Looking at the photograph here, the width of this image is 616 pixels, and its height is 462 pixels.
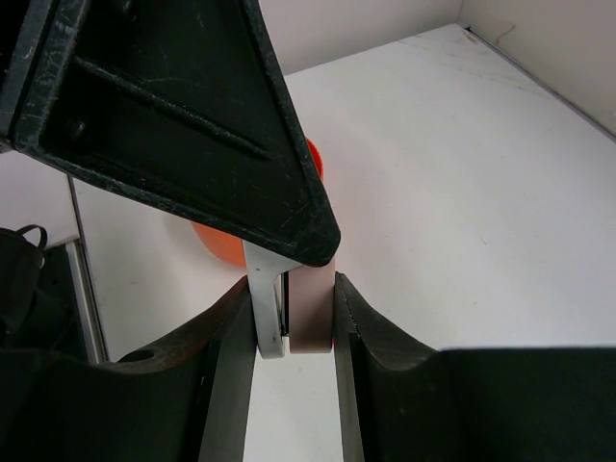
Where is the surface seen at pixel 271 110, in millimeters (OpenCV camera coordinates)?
(-10, -32, 99)

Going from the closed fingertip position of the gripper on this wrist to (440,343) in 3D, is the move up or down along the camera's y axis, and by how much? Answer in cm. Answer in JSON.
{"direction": "down", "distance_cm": 9.0}

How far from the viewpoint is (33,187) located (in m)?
0.496

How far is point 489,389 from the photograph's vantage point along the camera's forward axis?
0.031 meters

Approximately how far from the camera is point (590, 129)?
53.8 cm

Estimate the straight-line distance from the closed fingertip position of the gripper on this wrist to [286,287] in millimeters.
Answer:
23

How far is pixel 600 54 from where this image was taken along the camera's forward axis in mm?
523

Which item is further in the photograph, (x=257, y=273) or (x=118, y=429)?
(x=257, y=273)

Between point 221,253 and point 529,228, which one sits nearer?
point 221,253

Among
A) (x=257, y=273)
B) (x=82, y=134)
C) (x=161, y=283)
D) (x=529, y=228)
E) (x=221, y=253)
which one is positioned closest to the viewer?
(x=82, y=134)

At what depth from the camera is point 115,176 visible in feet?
0.295

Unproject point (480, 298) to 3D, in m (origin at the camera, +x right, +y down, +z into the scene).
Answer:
(0.182, 0.069, 0.403)

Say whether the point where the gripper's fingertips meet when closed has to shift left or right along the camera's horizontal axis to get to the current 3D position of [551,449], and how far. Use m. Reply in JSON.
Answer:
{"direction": "right", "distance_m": 0.024}

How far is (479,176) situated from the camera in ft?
1.621

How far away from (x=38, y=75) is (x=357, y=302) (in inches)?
3.74

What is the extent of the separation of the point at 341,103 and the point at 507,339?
1.288 ft

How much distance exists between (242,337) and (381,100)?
1.827 feet

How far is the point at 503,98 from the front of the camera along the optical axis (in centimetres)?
57.6

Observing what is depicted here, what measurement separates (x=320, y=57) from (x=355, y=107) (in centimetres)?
15.4

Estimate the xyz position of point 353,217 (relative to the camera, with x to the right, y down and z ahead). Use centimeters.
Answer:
(5.3, -2.0, 46.2)

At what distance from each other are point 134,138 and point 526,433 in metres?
0.095

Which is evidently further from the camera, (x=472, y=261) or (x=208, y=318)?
(x=472, y=261)

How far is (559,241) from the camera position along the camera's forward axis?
439mm

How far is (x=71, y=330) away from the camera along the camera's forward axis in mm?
389

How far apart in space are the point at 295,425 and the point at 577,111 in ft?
2.265

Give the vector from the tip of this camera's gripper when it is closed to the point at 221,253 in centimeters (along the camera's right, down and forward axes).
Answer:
(-8.5, 0.1, 24.0)

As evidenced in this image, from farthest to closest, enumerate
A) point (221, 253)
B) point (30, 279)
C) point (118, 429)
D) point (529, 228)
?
1. point (529, 228)
2. point (221, 253)
3. point (30, 279)
4. point (118, 429)
